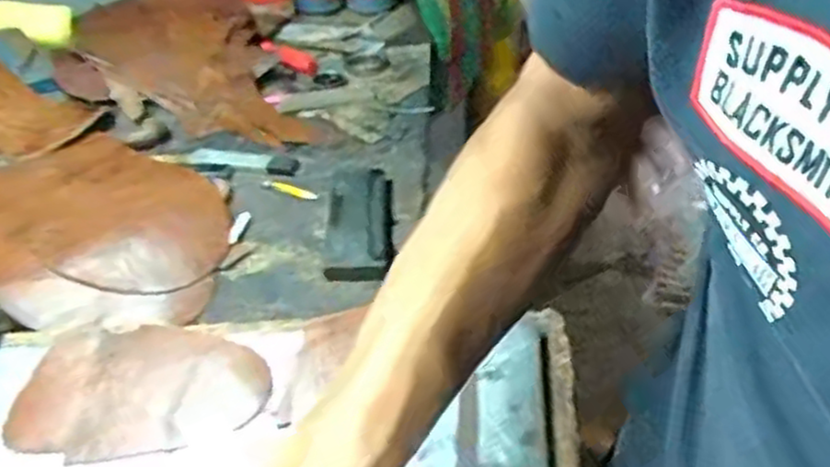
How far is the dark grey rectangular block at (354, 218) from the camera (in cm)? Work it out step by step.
Edge pixels: (359, 169), (358, 281)
Actual span ≈ 10.1 cm
Span in the image = √((359 - 358)² + (281 - 169)²) = 112 px
Focal length ≈ 740 px
Distance from the camera = focal length · actual span / span in the image = 740 · 10.1 / 112 = 66.7 cm
